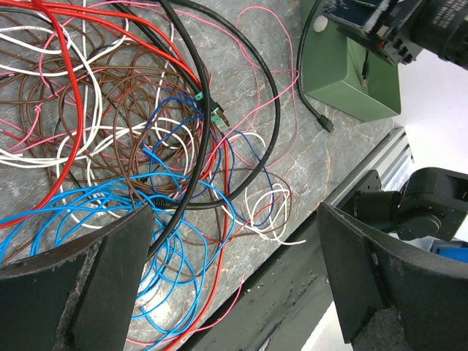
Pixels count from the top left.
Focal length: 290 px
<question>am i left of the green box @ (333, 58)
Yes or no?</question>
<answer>Yes</answer>
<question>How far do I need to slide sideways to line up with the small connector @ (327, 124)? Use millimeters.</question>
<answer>Right: 137 millimeters</answer>
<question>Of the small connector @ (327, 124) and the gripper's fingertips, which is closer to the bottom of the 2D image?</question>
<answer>The gripper's fingertips</answer>
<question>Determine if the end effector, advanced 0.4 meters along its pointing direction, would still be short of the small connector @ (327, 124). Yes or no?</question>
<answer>No</answer>
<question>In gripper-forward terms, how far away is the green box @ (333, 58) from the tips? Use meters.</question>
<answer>0.265 meters</answer>
